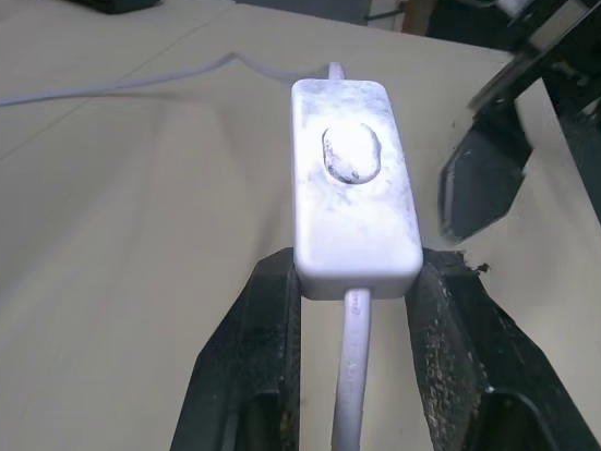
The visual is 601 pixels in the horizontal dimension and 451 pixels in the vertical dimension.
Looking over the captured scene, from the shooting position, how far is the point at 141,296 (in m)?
0.216

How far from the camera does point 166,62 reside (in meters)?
0.421

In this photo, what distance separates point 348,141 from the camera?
3.83 inches

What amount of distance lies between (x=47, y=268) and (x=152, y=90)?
204 mm

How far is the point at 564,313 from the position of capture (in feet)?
0.765

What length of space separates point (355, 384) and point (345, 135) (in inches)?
2.10

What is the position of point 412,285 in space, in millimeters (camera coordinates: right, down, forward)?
(23, 13, 88)

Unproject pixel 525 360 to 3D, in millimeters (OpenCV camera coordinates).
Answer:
(33, 20, 61)

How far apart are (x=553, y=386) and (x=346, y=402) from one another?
3.6 cm

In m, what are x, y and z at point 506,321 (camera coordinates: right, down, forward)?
(0.033, 0.015, 0.067)

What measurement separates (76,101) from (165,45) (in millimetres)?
148

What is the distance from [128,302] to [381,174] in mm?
164

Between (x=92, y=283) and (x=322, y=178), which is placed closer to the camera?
(x=322, y=178)

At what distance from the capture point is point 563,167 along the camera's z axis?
13.99 inches

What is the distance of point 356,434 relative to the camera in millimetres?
79

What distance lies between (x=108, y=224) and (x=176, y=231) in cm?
3.9

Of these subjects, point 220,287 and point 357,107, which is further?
point 220,287

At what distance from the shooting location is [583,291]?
0.821 feet

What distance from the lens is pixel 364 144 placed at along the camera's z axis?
97 millimetres

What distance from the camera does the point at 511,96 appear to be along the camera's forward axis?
15.8 centimetres

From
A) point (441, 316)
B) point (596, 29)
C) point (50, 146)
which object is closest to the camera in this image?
point (441, 316)

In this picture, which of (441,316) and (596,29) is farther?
(596,29)

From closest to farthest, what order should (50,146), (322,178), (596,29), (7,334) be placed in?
(322,178)
(596,29)
(7,334)
(50,146)
